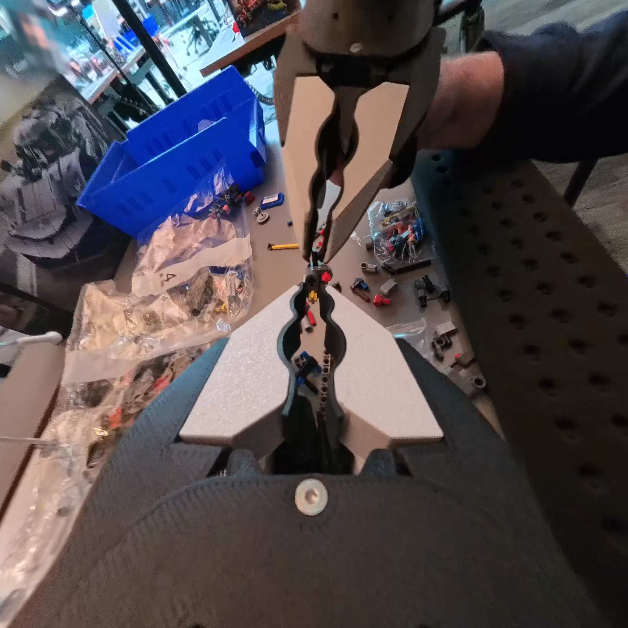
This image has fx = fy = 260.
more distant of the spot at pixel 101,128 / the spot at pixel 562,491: spot at pixel 101,128
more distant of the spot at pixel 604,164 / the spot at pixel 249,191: spot at pixel 604,164
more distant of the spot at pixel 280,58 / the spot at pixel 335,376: spot at pixel 280,58
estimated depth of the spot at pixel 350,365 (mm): 83
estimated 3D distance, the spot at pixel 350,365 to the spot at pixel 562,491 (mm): 143
